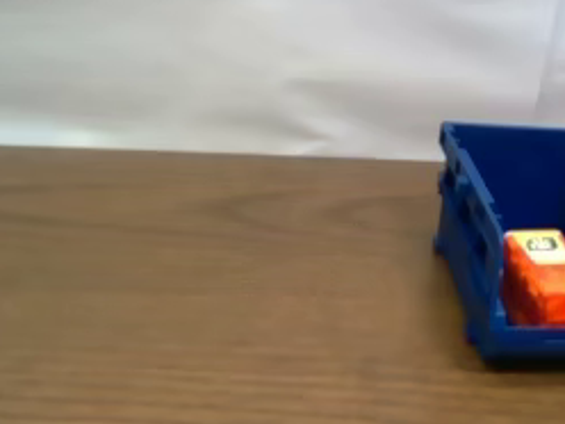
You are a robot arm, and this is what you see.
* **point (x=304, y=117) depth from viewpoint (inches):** 24.0
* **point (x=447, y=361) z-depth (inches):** 15.3
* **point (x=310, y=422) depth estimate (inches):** 13.7
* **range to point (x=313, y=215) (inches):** 21.1
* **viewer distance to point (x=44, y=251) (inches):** 19.1
